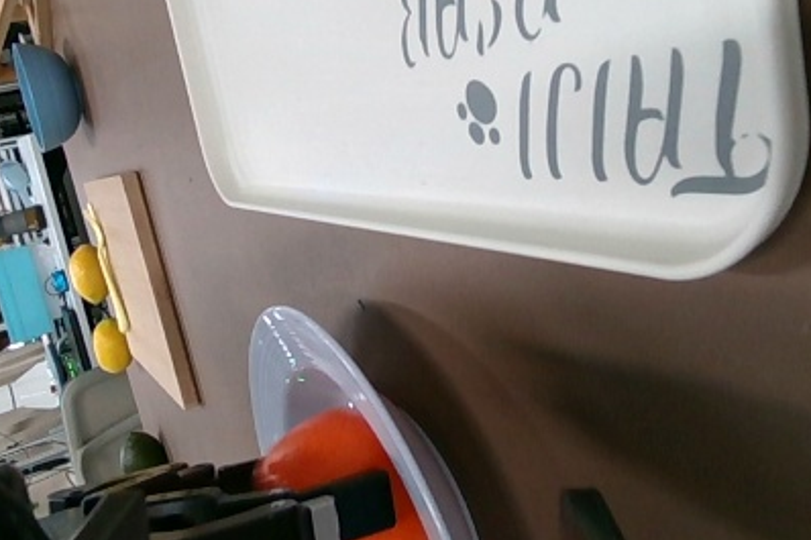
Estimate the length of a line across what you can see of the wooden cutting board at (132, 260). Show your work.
True size ~ 23.8 cm
Edges: (109, 178), (171, 396)
Size in pixels = sqrt((171 - 109)**2 + (396 - 178)**2) = 227 px
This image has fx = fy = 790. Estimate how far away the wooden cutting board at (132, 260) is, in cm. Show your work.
Depth = focal length * true size / size in pixels = 790 * 23.8 / 227 = 82.8 cm
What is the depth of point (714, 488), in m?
0.19
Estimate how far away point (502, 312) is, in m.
0.25
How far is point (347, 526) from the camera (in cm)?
29.1
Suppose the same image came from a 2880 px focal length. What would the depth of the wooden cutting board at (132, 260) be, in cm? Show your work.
Depth = focal length * true size / size in pixels = 2880 * 23.8 / 227 = 302.0 cm
